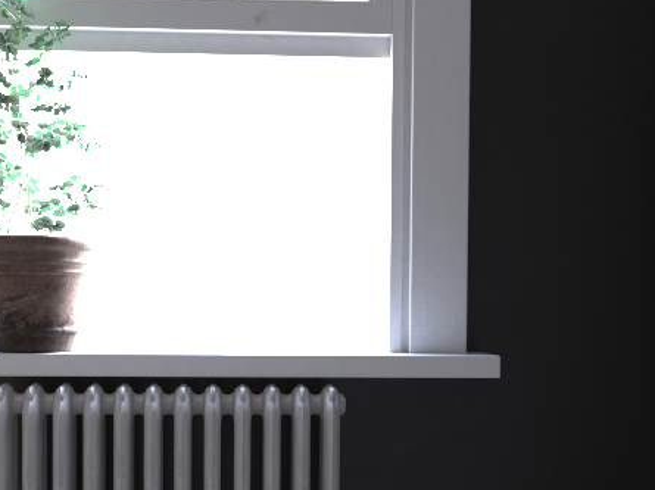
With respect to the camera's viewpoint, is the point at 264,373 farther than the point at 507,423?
No

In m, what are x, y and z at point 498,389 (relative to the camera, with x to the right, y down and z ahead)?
(0.55, 0.47, 4.20)

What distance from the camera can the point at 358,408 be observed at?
13.7ft

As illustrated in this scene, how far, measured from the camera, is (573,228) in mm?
4238

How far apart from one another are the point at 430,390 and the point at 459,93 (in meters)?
0.94

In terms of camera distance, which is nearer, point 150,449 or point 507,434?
point 150,449

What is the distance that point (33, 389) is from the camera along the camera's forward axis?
147 inches

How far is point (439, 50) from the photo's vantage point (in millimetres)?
4087

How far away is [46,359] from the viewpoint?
150 inches

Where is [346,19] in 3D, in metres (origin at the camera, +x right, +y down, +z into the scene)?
(0.06, -0.69, 4.10)

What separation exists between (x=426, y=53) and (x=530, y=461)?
1.34 metres

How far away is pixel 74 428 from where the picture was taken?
390 cm

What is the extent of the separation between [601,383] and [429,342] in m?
0.62

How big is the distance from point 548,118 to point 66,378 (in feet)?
5.74

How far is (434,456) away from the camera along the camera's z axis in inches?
164

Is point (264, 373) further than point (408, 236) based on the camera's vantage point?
No

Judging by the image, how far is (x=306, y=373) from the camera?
386 cm

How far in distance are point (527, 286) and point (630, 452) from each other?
643 mm

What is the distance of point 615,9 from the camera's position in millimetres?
4276

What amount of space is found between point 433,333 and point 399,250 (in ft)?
0.91

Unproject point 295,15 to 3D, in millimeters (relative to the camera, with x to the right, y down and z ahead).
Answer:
(-100, -705, 4086)
